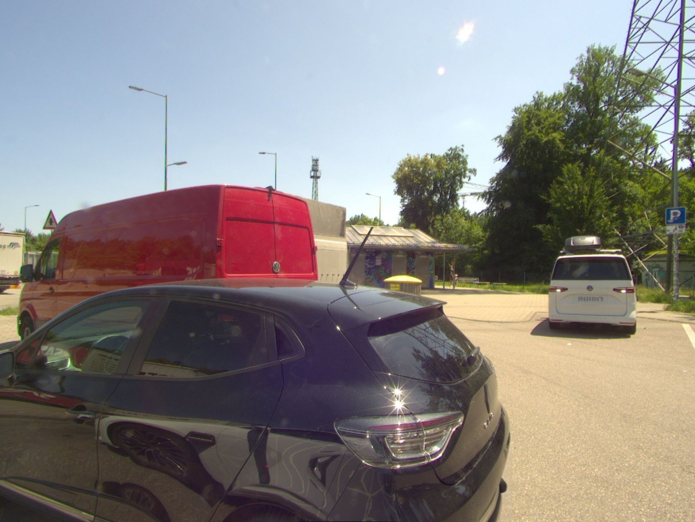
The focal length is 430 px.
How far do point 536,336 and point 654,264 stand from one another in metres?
35.7

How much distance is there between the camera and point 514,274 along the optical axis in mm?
54146

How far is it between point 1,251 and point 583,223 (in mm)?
40197

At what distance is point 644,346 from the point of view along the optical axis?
27.9ft

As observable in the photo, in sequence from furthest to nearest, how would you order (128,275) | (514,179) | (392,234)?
1. (514,179)
2. (392,234)
3. (128,275)

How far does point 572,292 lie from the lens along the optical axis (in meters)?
10.1

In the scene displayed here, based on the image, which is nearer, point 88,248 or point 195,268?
point 195,268

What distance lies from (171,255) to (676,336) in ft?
36.1

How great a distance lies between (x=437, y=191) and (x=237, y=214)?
6109 cm

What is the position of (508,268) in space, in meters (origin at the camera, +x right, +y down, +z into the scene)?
(20.44, 0.92, 54.25)

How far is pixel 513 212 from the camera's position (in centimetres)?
4996

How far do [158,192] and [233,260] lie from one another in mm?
1656

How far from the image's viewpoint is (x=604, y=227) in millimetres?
32029

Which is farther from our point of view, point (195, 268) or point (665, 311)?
point (665, 311)

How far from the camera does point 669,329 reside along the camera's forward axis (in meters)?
10.9

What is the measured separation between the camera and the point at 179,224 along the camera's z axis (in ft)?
17.5

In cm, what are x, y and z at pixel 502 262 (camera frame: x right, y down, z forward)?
(1980, 23, 5459)

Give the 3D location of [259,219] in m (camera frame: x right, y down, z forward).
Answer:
(-1.10, -0.50, 5.37)

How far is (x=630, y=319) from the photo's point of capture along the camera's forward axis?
31.2ft

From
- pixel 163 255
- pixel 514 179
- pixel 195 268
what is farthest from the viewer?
pixel 514 179

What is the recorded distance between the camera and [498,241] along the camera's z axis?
174 feet

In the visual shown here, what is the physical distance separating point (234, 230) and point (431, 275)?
86.9 ft
